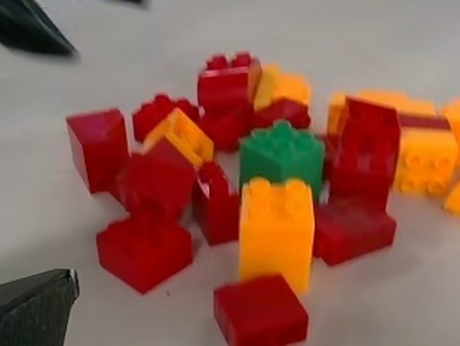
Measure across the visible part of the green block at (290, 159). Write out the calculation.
Physical size ≈ 4.4 cm
Endpoints: (238, 150), (323, 165)
Apparent size = √((323 − 238)² + (165 − 150)²) = 86 px
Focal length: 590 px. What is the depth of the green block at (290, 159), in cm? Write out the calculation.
Depth = focal length × physical size ÷ apparent size = 590 × 4.4 ÷ 86 = 30.2 cm
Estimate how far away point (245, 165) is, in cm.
30.2
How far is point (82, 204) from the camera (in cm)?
32.5
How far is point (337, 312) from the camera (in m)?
0.257
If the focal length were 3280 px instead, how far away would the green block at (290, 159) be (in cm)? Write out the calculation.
Depth = focal length × physical size ÷ apparent size = 3280 × 4.4 ÷ 86 = 167.8 cm
